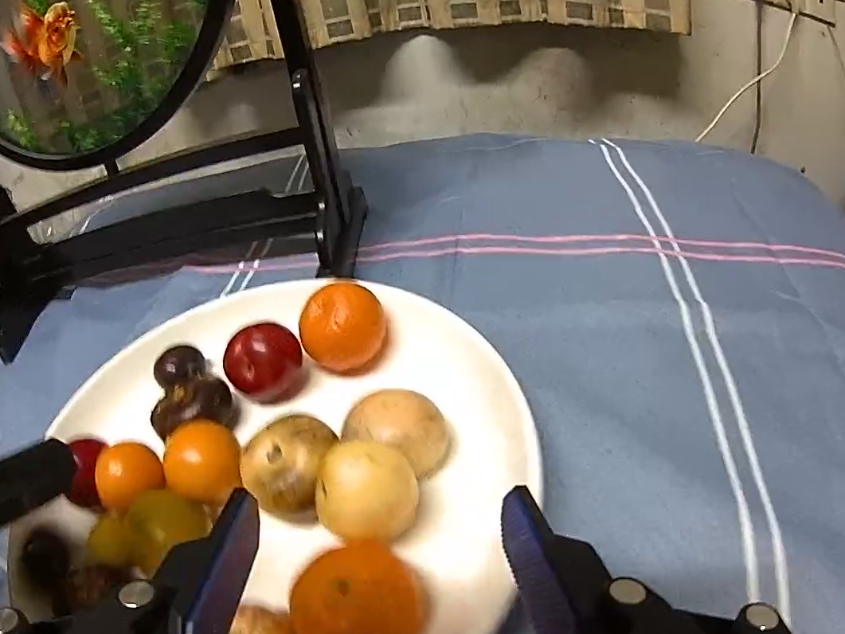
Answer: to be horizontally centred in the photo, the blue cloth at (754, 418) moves left.
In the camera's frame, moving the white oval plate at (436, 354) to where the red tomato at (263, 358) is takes 8.4 cm to the left, 0.2 cm down and 0.0 cm back.
